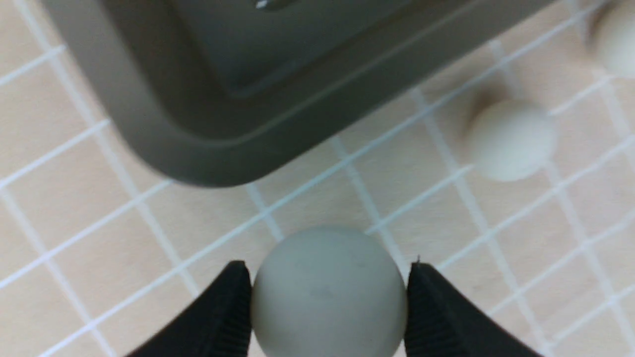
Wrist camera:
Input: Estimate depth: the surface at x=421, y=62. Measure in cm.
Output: 15.0 cm.
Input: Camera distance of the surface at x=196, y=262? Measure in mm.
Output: 229 mm.
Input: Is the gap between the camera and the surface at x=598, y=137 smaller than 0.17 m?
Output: No.
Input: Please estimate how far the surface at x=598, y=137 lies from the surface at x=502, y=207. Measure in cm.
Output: 7.4 cm.
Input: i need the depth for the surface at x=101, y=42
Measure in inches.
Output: 5.5 in.
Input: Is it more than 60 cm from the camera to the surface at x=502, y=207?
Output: No.
